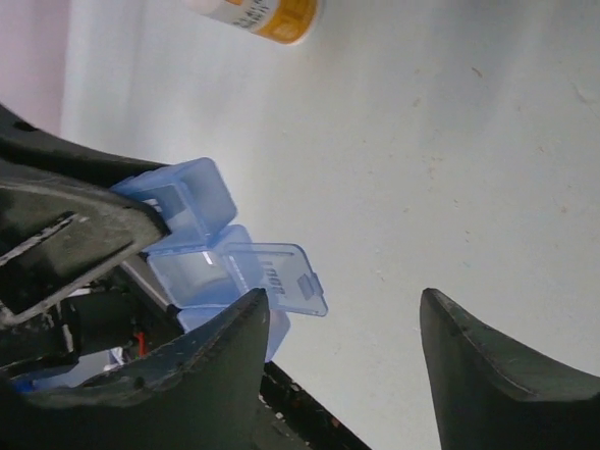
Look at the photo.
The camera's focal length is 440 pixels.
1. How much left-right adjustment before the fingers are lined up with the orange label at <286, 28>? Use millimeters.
38 millimeters to the left, roughly.
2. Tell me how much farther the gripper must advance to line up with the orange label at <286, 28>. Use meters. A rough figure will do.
The orange label at <286, 28>: 0.21 meters.
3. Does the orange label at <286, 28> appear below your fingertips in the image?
No.
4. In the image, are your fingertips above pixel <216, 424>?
Yes.
